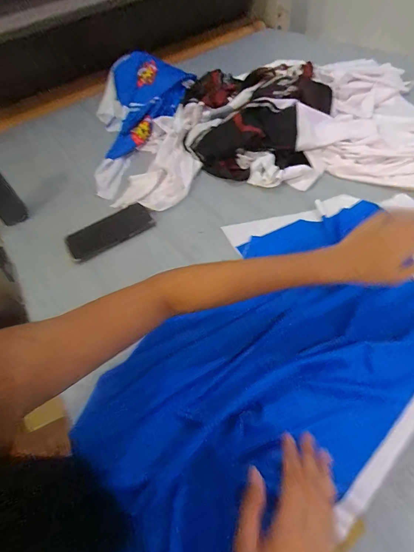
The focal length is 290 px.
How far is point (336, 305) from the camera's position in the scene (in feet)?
1.348

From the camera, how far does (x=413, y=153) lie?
1.833 feet

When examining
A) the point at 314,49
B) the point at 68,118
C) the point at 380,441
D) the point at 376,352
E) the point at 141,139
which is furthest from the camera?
the point at 314,49

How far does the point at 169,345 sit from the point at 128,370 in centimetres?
6.5

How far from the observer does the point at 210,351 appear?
0.406 metres

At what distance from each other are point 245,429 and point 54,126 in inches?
45.73

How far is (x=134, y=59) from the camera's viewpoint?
2.780 feet

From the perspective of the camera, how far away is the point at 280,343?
395 millimetres

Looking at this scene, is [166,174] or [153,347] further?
[166,174]

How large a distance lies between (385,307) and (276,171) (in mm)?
338

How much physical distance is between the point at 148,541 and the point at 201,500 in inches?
2.46

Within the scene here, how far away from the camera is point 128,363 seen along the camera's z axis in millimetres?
404

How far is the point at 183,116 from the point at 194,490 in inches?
30.18

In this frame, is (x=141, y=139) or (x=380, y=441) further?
(x=141, y=139)

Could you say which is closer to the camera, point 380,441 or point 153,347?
point 380,441

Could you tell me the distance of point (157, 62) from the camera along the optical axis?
0.808 metres

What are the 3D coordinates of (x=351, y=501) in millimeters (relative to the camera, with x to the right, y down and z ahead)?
(147, 228, 294)

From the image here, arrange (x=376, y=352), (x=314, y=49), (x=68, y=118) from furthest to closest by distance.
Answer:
(x=314, y=49) → (x=68, y=118) → (x=376, y=352)

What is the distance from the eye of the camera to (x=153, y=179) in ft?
2.166

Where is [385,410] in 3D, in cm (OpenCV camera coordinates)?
(20.9, 15.7, 34.1)

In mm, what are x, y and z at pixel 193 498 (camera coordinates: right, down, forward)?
(-15, 240, 310)

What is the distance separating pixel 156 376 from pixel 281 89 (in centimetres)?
68.5

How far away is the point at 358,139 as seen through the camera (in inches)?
24.21
